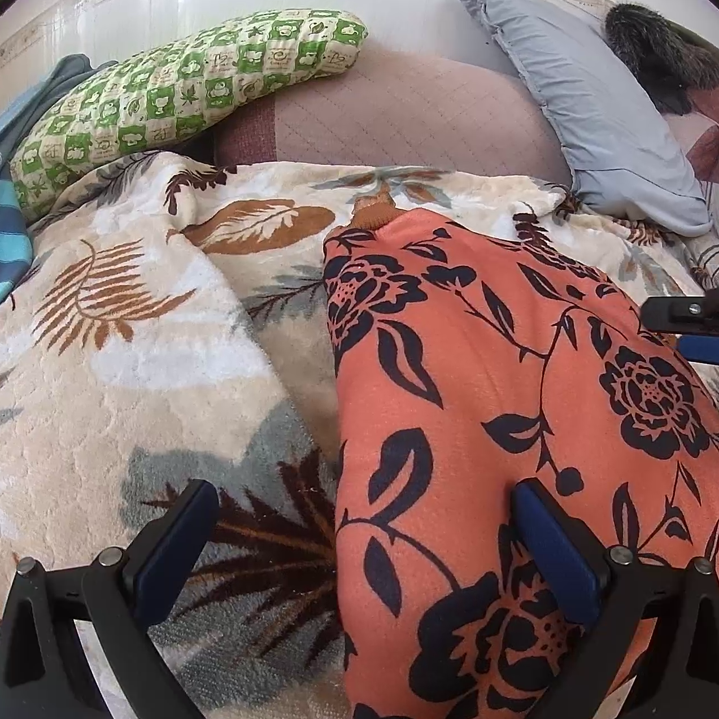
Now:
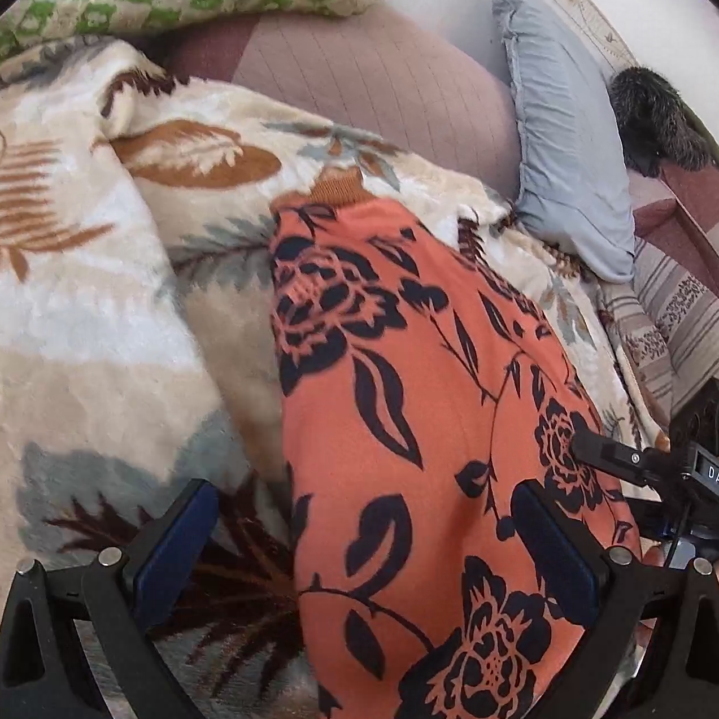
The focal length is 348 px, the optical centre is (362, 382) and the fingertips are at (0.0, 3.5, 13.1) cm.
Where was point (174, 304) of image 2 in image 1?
[246, 331]
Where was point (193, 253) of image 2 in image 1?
[266, 298]
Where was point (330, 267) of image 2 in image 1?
[362, 271]
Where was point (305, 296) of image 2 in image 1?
[345, 297]
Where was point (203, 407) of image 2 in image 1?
[271, 400]
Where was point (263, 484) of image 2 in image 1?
[325, 458]
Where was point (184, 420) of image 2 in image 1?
[256, 412]
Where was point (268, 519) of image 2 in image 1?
[330, 488]
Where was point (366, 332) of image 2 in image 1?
[389, 308]
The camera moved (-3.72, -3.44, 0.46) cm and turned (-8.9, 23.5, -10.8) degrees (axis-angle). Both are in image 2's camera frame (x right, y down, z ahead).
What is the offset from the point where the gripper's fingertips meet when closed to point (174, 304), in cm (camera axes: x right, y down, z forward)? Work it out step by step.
In image 1: (246, 331)
Lens distortion: too large to triangulate
Estimated depth ≈ 12.3 cm
Right of the camera ≈ -7.5 cm
Down from the camera ≈ -3.1 cm
Offset = (right, down, depth) - fingertips = (-7.5, -3.1, 12.3) - (0.0, 3.5, 13.1) = (-7.5, -6.6, -0.8) cm
Between the fingers? no
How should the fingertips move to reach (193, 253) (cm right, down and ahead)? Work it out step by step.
In image 1: (266, 298)
Lens distortion: too large to triangulate
Estimated depth ≈ 16.0 cm
Right of the camera ≈ -9.0 cm
Down from the camera ≈ -6.9 cm
Offset = (right, down, depth) - fingertips = (-9.0, -6.9, 16.0) - (0.0, 3.5, 13.1) = (-9.0, -10.4, 2.9) cm
Between the fingers? no
